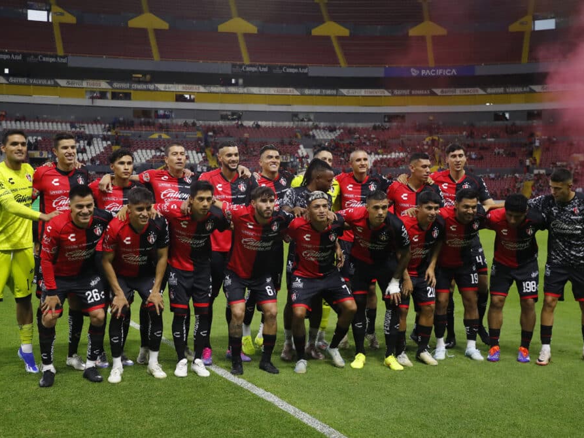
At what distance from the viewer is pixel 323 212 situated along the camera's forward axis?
20.7ft

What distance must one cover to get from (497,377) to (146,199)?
4.10 metres

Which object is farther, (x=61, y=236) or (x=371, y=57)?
(x=371, y=57)

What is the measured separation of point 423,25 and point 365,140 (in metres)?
11.3

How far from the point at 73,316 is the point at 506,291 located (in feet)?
16.4

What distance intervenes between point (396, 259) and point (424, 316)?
74 centimetres

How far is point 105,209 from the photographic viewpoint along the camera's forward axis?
684cm

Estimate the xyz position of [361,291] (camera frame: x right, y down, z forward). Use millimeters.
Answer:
(823, 850, 6876)

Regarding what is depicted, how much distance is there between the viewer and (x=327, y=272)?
22.1 feet

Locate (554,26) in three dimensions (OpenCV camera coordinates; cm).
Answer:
(2092, -1532, 4657)

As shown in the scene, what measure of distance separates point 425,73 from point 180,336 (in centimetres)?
4594

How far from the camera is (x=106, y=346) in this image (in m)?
7.34

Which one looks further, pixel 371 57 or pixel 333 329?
pixel 371 57

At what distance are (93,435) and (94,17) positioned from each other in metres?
49.6

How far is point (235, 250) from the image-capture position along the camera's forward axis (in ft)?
22.1

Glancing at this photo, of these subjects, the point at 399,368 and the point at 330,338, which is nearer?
the point at 399,368

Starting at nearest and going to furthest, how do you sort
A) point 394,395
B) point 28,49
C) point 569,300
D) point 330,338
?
1. point 394,395
2. point 330,338
3. point 569,300
4. point 28,49

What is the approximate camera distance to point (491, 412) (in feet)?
16.7

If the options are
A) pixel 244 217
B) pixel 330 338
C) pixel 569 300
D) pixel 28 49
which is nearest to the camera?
pixel 244 217

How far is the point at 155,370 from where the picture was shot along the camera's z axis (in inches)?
239

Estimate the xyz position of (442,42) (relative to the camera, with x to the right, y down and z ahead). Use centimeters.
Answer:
(1270, -1488, 4940)

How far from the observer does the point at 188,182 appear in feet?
24.3

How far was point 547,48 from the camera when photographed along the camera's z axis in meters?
45.6
